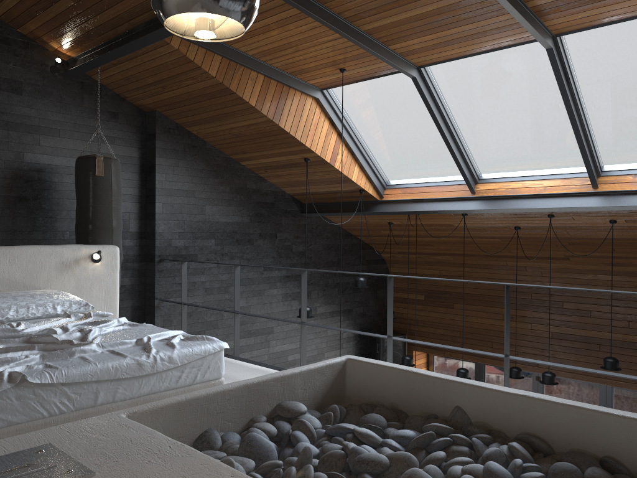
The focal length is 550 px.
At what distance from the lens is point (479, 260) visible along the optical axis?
8369 millimetres

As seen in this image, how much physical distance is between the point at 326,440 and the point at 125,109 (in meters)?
5.16

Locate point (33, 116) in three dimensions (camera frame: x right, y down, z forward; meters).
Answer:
(-2.86, -1.22, 5.54)

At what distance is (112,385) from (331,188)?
507 centimetres

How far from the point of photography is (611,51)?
4548 millimetres

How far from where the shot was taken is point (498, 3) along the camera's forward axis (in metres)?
4.14

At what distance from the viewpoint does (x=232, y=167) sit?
283 inches

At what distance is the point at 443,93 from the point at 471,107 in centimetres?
32

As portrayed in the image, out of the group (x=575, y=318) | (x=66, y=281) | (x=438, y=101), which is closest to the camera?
(x=66, y=281)

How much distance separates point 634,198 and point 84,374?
4.99m

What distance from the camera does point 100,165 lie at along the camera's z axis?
521cm

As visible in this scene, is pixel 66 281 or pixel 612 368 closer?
pixel 66 281

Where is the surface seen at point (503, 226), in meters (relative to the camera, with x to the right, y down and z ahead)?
(2.33, -0.15, 6.95)

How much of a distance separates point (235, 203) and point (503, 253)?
3.87m

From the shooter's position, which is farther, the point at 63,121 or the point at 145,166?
the point at 145,166

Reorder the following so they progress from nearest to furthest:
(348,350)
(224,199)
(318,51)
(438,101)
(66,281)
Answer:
(66,281) < (318,51) < (438,101) < (224,199) < (348,350)

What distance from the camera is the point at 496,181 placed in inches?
245

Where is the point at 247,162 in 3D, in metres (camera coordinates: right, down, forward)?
(-0.92, -0.98, 7.19)

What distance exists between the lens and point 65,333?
3.09m

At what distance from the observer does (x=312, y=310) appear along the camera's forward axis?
833 centimetres

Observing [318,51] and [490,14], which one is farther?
[318,51]

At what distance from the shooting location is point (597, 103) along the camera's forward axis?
196 inches

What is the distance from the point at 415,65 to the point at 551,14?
56.5 inches
